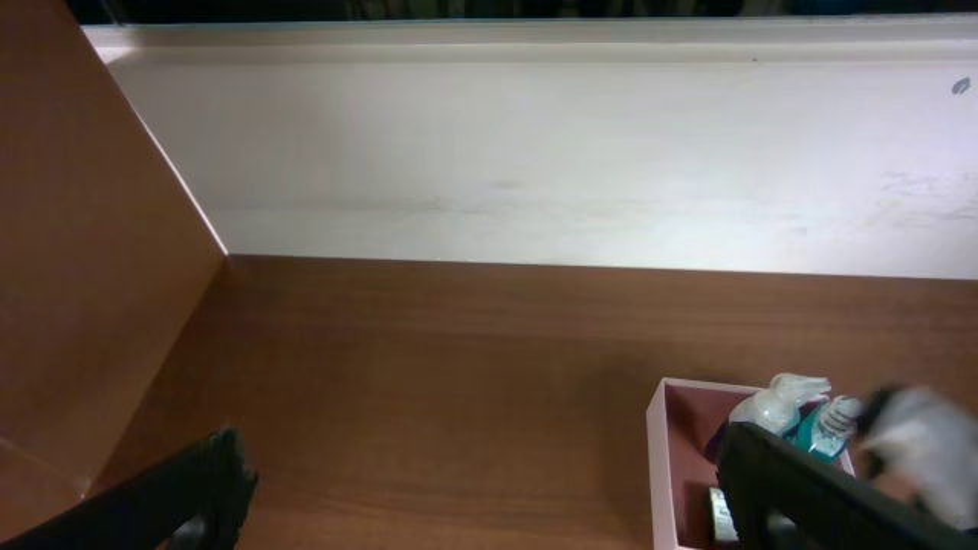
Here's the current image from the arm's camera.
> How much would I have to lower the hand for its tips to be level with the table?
Approx. 54.4 cm
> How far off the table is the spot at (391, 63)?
Approx. 36.0 cm
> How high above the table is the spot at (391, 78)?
Approx. 34.0 cm
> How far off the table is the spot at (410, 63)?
Approx. 36.0 cm
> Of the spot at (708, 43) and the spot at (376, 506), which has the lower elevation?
The spot at (376, 506)
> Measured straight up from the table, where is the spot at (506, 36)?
Approx. 38.8 cm
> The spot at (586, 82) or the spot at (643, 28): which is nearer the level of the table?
The spot at (586, 82)
